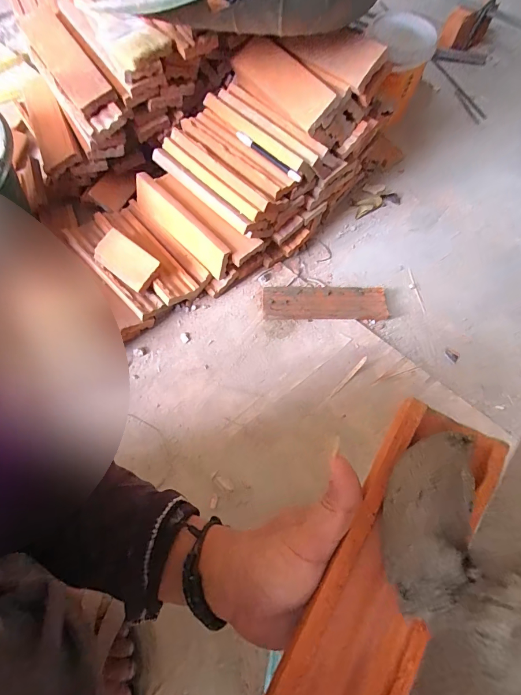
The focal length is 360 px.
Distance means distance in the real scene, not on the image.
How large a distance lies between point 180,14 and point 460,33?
1060 mm

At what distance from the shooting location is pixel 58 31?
0.57m

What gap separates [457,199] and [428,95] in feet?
1.40

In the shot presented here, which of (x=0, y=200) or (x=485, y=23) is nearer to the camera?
(x=0, y=200)

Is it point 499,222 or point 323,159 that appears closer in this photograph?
point 323,159

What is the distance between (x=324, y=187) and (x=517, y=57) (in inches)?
39.17

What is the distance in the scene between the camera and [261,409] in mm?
558

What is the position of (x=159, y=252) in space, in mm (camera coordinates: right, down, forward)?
(-177, -166, 631)

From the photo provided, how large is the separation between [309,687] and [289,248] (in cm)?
59.9

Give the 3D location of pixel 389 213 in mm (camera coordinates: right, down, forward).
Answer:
(278, -289, 773)

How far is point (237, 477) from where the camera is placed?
0.50m

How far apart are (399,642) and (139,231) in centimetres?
66.0

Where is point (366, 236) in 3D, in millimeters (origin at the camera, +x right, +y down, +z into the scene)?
(219, -228, 741)

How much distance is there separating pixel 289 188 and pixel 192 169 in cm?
17.3

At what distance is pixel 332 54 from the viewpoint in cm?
54.1

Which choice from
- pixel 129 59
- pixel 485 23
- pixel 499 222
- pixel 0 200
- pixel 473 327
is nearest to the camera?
pixel 129 59

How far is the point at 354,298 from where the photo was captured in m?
0.64

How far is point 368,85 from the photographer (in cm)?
54.8

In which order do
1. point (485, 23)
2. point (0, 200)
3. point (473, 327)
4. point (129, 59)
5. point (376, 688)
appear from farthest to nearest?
point (485, 23) > point (473, 327) > point (0, 200) > point (129, 59) > point (376, 688)

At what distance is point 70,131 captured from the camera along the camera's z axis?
1.943ft

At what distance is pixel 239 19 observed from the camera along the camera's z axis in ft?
1.53

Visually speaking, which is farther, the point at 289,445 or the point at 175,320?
the point at 175,320

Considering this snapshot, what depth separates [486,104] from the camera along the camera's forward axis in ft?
3.31
